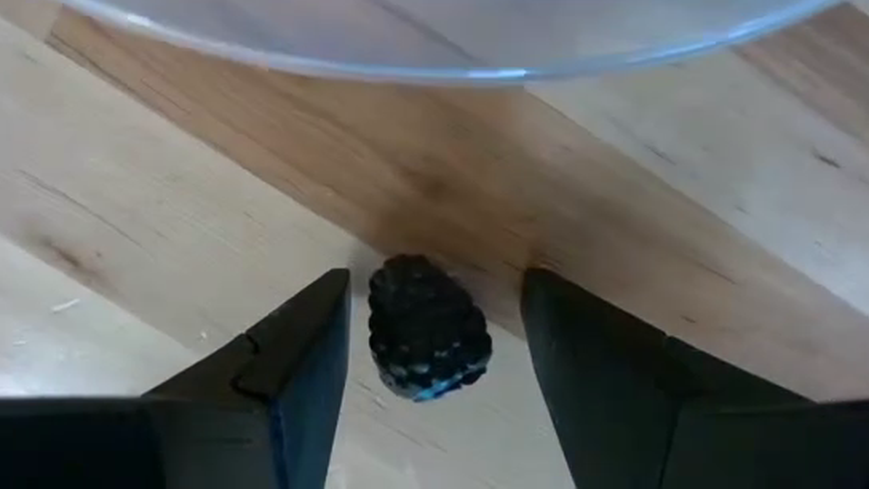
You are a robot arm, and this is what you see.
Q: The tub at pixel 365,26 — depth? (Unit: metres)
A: Looks like 0.102 metres.
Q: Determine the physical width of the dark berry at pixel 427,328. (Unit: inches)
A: 0.8 inches
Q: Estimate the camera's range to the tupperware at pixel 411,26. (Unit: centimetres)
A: 10.1 centimetres from the camera.
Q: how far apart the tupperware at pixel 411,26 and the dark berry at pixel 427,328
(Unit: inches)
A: They're about 2.3 inches apart.
